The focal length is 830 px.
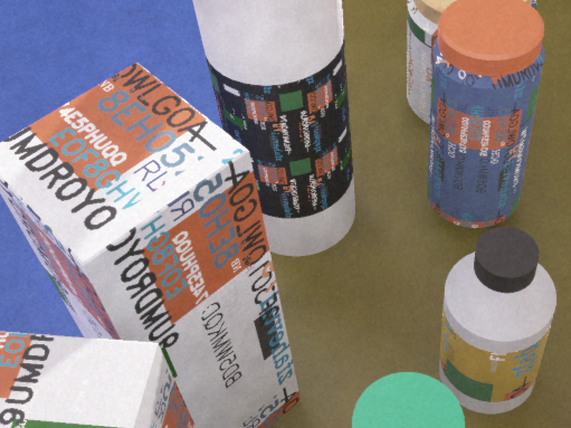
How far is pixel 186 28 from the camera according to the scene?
2.05 meters

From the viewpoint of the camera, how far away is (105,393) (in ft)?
0.88

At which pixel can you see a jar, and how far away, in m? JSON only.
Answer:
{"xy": [483, 106], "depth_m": 0.451}

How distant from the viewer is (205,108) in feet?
6.10

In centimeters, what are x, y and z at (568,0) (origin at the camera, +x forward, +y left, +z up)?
(67.9, -23.7, 17.9)

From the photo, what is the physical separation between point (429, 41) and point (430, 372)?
21.5cm

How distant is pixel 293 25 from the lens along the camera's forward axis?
0.40 metres

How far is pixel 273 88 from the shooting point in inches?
16.89

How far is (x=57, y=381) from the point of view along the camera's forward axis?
0.27 m

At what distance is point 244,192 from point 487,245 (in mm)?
131

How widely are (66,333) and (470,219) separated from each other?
45.01 inches

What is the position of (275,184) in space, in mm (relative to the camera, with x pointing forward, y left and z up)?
(489, 6, 17)

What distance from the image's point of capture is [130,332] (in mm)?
330

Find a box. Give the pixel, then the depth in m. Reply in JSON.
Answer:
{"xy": [158, 246], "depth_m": 0.312}

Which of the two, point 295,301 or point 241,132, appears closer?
point 241,132

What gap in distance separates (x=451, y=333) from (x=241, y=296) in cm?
11.9

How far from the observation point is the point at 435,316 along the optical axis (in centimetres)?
50.3
